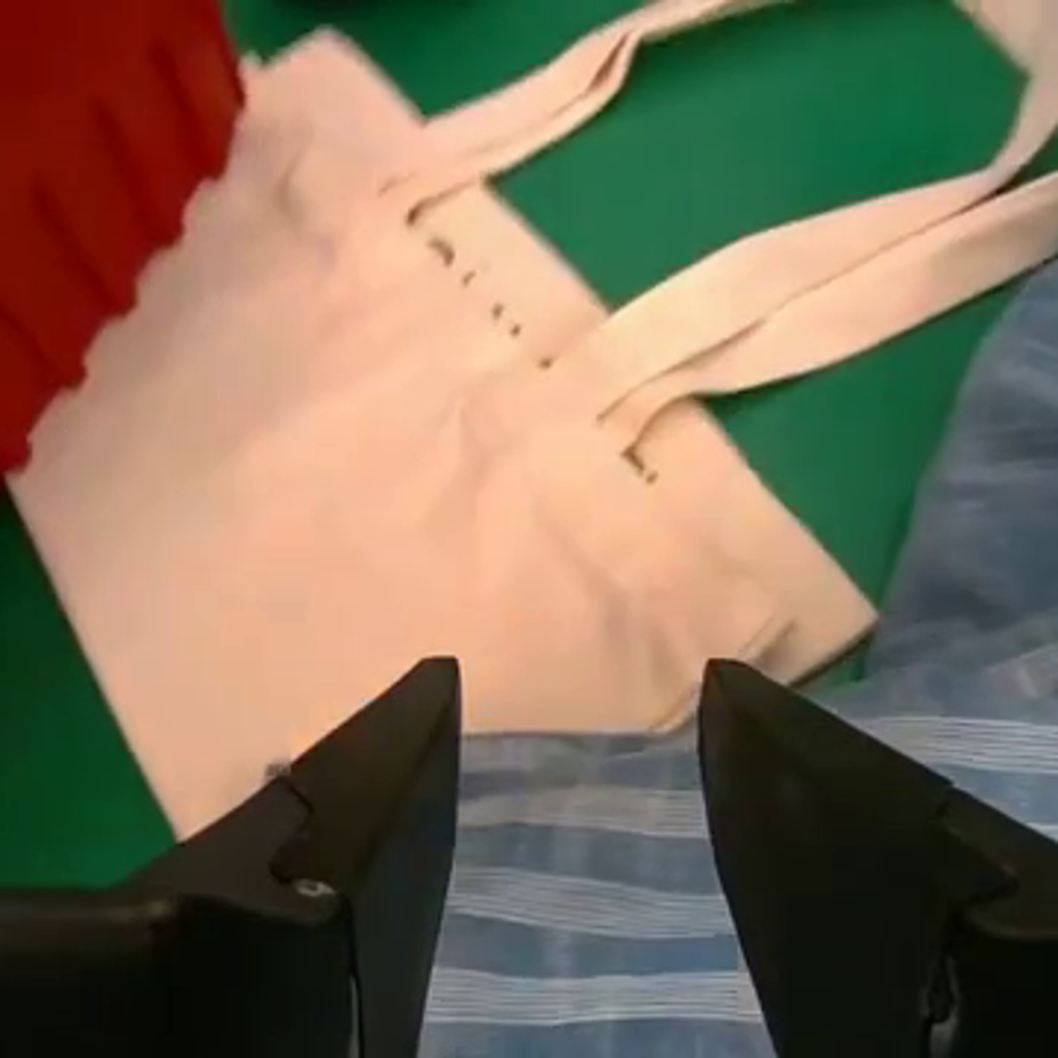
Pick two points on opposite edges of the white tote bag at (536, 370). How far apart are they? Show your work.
Real size ≈ 32.5 cm
Edges: (13, 486), (1049, 257)
Size in pixels = √((1049 - 13)² + (486 - 257)²) = 1061 px
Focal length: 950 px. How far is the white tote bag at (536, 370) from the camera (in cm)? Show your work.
Depth = focal length · real size / size in pixels = 950 · 32.5 / 1061 = 29.1 cm
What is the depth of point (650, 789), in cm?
22.4
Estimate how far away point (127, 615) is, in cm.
27.3
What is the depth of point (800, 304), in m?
0.28
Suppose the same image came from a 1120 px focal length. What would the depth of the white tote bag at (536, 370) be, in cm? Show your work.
Depth = focal length · real size / size in pixels = 1120 · 32.5 / 1061 = 34.3 cm
